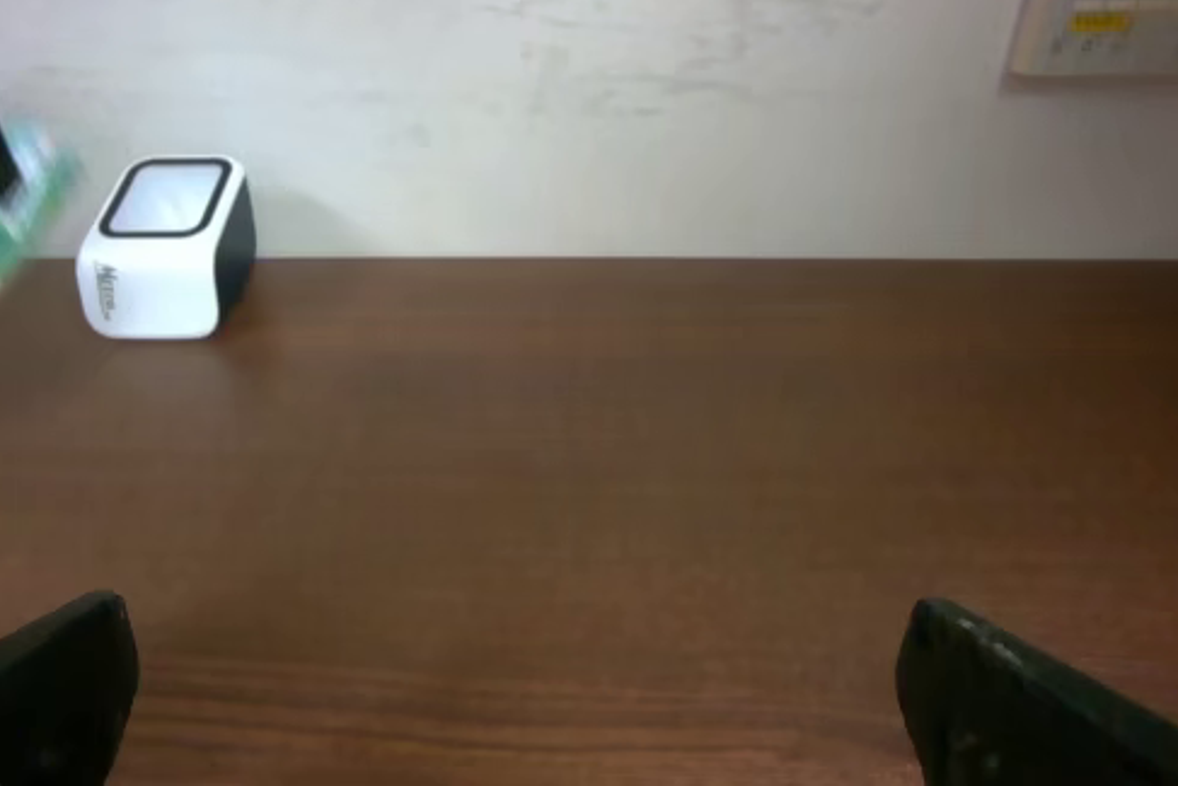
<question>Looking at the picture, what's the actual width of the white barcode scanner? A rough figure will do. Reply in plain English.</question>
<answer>The white barcode scanner: about 0.11 metres.</answer>
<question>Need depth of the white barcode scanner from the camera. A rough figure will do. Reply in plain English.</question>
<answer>Somewhere near 0.49 metres.</answer>
